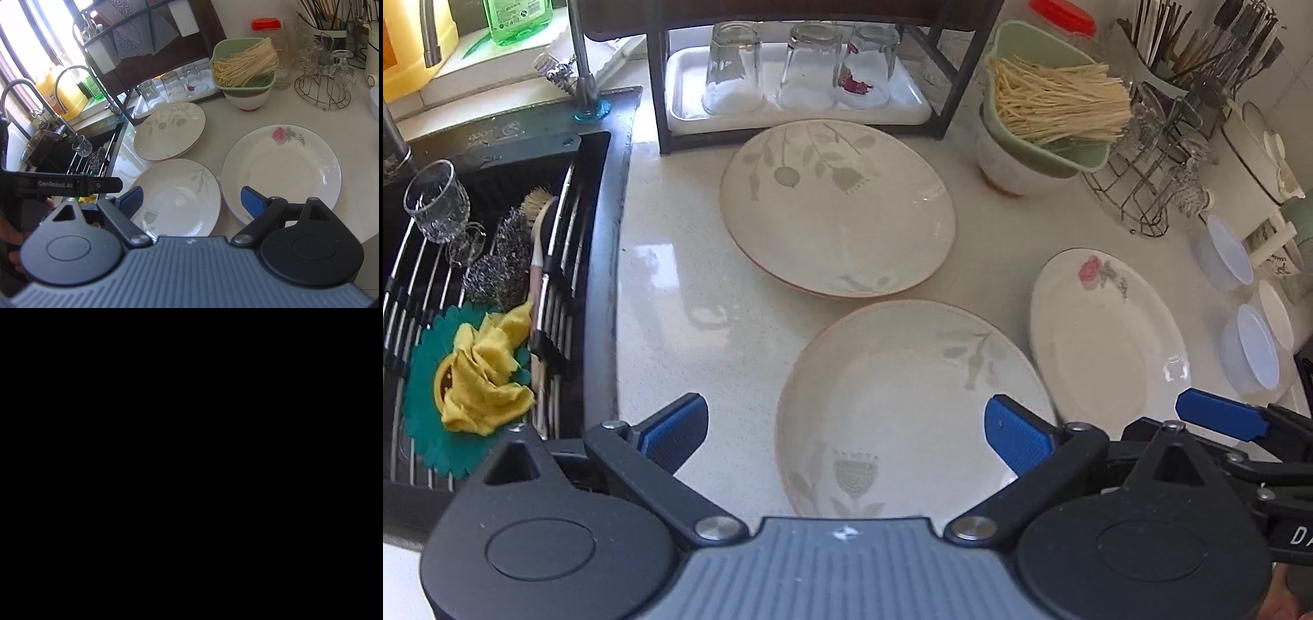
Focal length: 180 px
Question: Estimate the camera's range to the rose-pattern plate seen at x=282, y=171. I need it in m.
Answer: Roughly 0.272 metres.

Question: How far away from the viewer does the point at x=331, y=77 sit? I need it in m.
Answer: I'd say 0.369 metres.

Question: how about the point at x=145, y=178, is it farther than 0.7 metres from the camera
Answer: No.

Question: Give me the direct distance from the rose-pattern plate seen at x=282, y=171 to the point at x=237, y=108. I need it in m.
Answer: 0.204 metres

